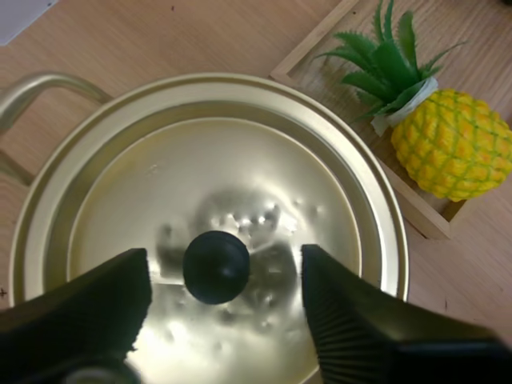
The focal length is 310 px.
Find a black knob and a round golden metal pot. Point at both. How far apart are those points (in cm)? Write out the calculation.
Black knob: pixel (216, 259), depth ≈ 12.0 cm
Round golden metal pot: pixel (187, 156), depth ≈ 14.0 cm
Gap across the image ≈ 4.5 cm
Depth gap = 14.0 − 12.0 = 2.0 cm
Total distance = √(gap across the image² + depth gap²) = √(4.5² + 2.0²) = 4.9 cm
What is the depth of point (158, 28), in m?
0.220
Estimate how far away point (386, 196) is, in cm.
14.8
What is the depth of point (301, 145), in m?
0.147
